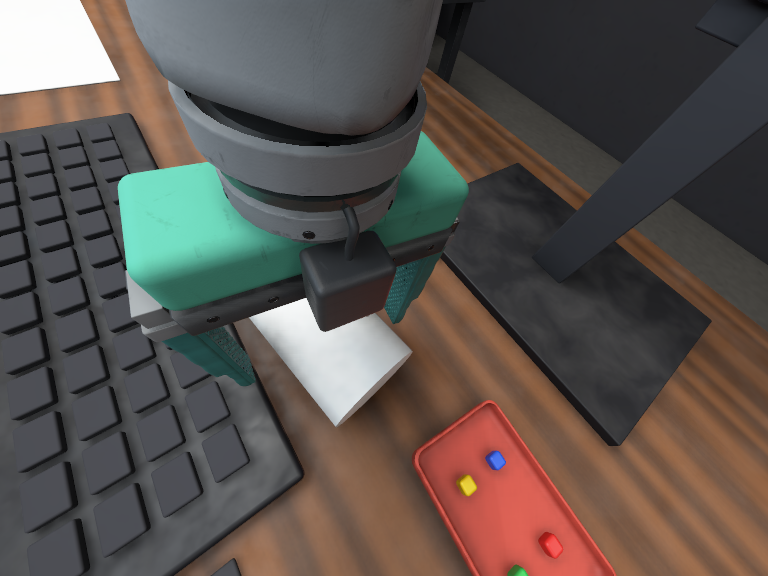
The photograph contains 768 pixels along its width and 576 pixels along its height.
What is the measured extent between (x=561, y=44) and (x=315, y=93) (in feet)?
9.523

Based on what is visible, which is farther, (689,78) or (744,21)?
(689,78)

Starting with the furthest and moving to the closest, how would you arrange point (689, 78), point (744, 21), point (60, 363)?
point (689, 78), point (60, 363), point (744, 21)

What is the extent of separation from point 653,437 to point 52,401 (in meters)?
0.561

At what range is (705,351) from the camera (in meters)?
0.375

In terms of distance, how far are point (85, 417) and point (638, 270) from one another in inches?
25.26

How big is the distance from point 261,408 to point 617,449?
356 mm

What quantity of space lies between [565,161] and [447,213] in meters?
2.339

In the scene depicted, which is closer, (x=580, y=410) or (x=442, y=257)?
(x=580, y=410)

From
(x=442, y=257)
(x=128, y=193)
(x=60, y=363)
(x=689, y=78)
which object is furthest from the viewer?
(x=689, y=78)

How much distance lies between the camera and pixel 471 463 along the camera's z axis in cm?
26.4

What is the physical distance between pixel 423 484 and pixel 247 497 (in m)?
0.142

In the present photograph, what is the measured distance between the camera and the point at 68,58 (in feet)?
1.595

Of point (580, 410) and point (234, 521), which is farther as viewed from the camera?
point (580, 410)

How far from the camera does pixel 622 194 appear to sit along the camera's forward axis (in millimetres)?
278

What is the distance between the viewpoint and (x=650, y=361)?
0.337m

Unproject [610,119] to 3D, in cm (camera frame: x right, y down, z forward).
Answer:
(158.3, -117.8, 199.4)

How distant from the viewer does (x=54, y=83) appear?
0.448 metres

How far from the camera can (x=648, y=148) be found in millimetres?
249

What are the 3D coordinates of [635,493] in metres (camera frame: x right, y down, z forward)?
(0.243, 0.199, 0.276)

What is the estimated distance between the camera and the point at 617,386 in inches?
12.37

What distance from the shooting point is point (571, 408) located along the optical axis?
30.9cm

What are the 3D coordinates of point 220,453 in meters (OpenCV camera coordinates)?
(-0.127, 0.129, 0.222)
